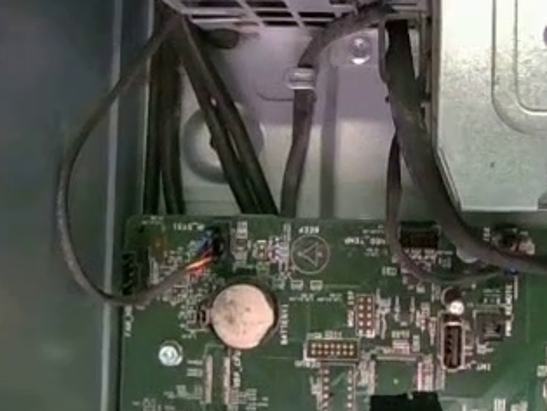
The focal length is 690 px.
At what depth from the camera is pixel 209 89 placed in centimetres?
23.2

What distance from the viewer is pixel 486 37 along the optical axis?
13.3 cm

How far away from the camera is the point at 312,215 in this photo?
238 mm

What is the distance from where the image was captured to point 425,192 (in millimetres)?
148

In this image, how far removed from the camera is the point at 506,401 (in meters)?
0.217

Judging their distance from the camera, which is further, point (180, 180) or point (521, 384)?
point (180, 180)

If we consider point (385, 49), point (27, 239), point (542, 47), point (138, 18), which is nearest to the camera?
point (542, 47)

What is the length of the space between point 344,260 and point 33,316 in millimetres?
91

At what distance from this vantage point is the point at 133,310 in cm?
23.5

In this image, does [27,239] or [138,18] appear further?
[138,18]

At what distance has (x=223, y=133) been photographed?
23.5 cm

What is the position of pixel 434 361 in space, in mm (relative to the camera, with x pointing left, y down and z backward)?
(-51, 49, -220)

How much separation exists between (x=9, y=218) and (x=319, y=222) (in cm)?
9.2

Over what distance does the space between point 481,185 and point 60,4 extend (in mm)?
120

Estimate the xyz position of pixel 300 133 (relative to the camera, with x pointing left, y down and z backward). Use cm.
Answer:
(-1.0, -2.5, -23.6)

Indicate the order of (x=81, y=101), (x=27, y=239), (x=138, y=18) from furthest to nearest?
(x=138, y=18) > (x=81, y=101) > (x=27, y=239)

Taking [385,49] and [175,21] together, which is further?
[175,21]

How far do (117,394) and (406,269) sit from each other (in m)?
0.102

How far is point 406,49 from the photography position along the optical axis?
0.154 metres

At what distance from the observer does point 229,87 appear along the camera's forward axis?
24.3 centimetres

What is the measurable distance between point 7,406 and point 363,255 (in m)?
0.106

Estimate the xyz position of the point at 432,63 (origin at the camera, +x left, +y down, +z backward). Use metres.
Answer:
(-0.034, -0.030, -0.142)

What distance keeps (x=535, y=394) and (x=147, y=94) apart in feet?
0.534
